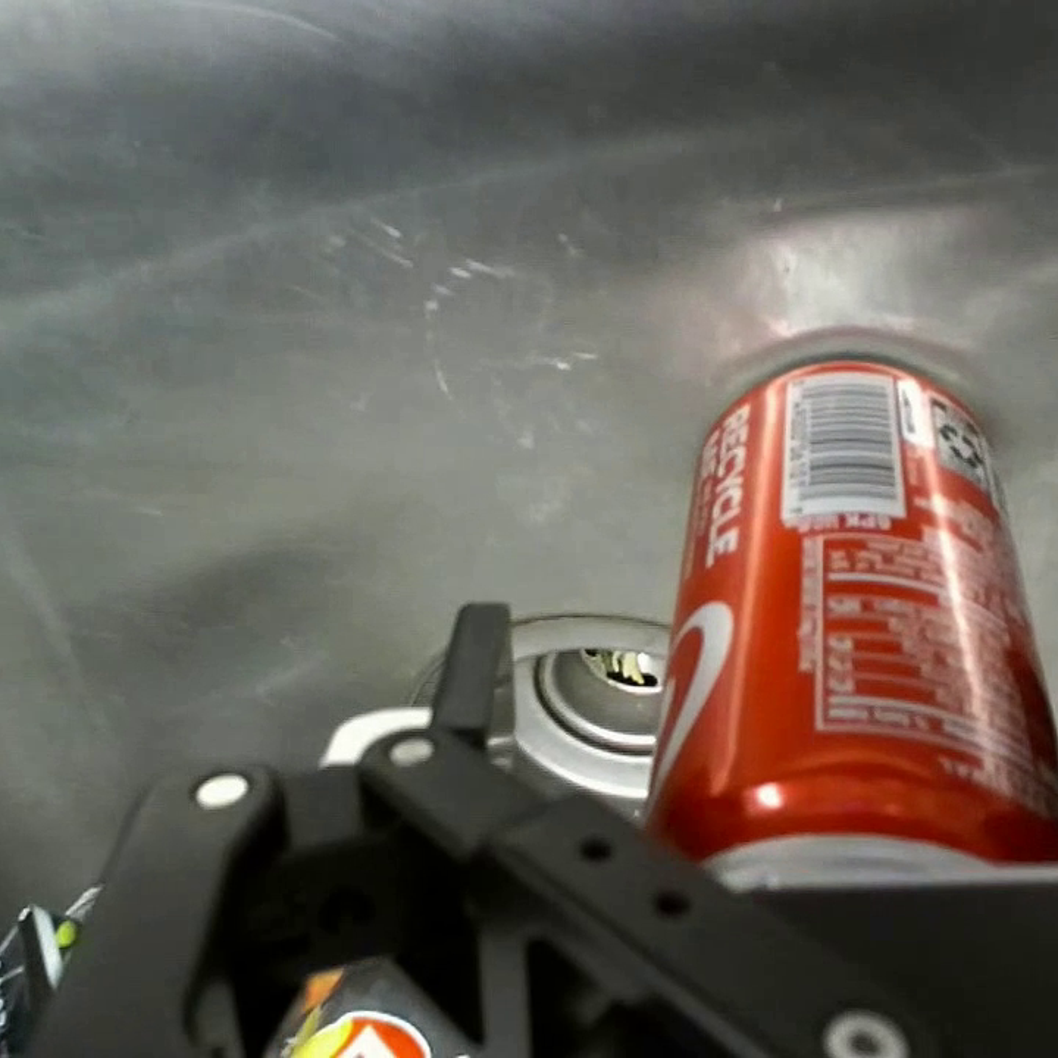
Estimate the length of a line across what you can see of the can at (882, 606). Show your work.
Physical span: about 5.2 cm
Opposite edges: (675, 615), (1025, 601)
Span in the image = sqrt((1025 - 675)^2 + (615 - 601)^2) = 350 px
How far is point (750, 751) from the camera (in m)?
0.132
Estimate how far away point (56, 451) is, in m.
0.230
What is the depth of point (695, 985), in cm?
7.4
